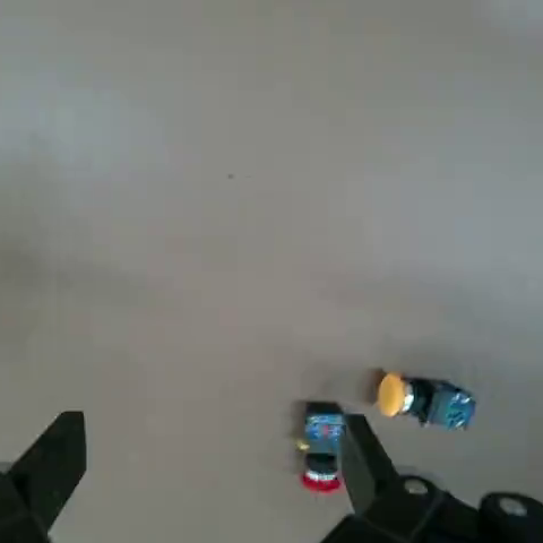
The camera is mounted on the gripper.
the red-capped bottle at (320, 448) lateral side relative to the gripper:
Right
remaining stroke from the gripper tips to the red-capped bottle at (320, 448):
237 millimeters
